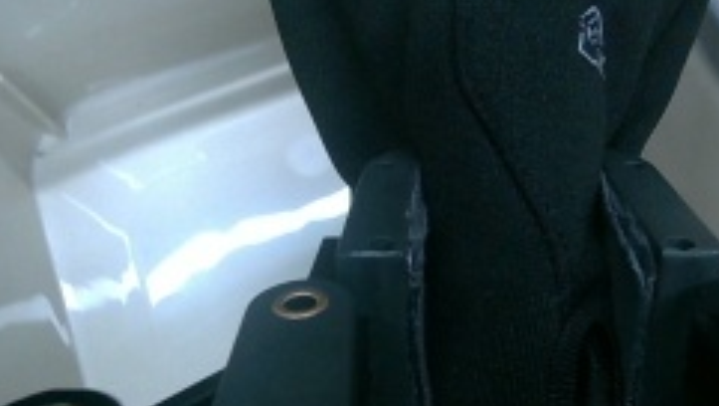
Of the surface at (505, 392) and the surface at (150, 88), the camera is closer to the surface at (505, 392).
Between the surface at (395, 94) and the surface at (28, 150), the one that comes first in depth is the surface at (395, 94).
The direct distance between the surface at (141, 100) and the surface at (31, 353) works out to 89 millimetres.
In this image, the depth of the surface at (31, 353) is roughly 197 millimetres.
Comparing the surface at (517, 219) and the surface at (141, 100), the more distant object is the surface at (141, 100).
